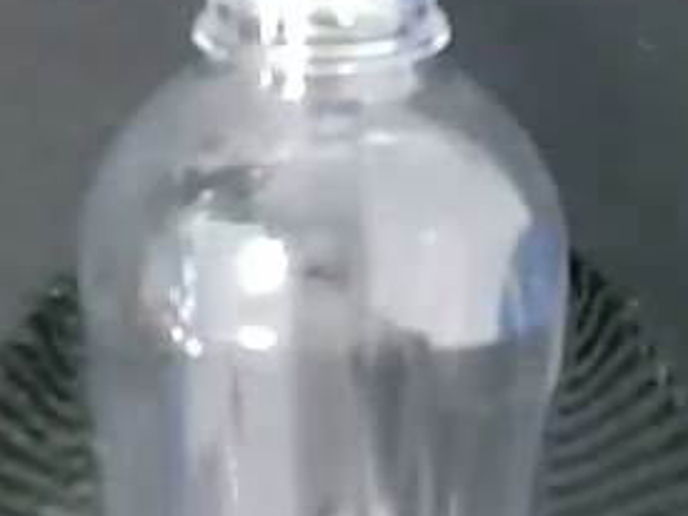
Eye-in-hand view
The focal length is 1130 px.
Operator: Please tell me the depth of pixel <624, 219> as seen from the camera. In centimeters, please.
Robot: 18.0
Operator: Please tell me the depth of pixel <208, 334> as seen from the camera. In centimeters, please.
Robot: 10.2
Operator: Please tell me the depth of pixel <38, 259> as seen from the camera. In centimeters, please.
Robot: 16.7
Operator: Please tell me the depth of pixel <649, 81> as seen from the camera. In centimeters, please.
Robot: 17.4
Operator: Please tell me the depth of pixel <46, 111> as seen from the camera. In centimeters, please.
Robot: 16.1
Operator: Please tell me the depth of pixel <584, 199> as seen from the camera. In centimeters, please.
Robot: 17.7
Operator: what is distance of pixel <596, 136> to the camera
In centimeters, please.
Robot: 17.5
